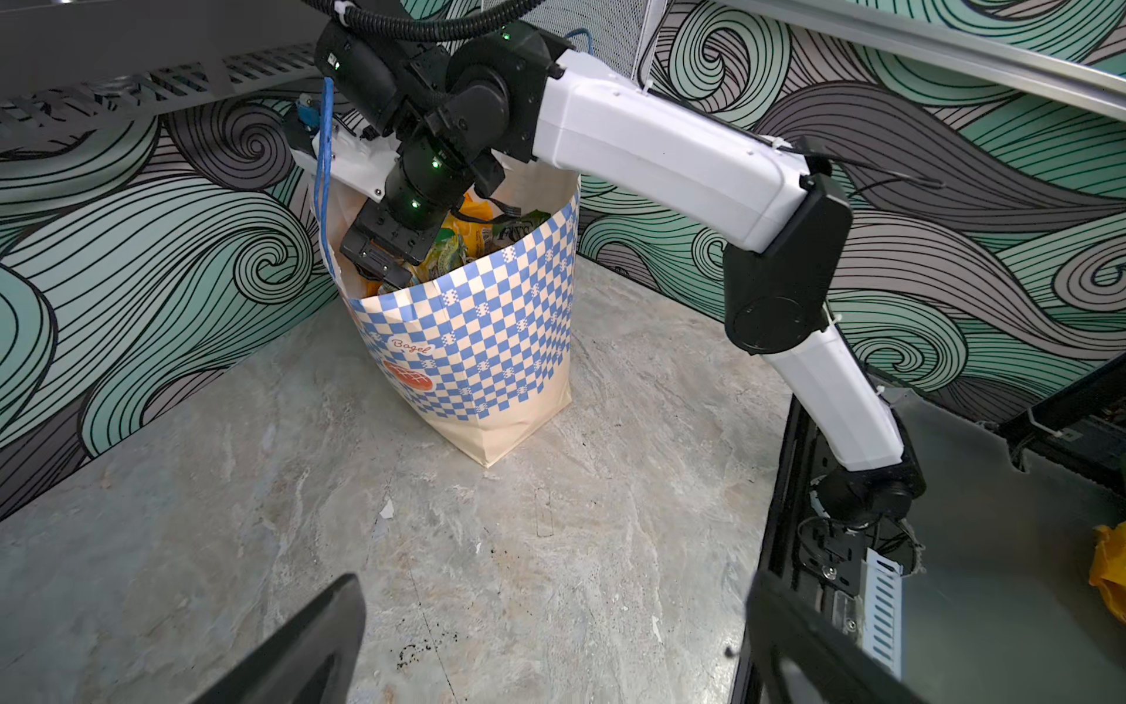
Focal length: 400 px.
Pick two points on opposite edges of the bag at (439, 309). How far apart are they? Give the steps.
Actual span ≈ 21.9 cm
Opposite edges: (347, 306), (570, 314)
Span in the image = √((570 - 347)² + (314 - 306)²) = 223 px
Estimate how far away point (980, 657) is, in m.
0.431
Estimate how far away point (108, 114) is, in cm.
26.1
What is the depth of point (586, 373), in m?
0.615
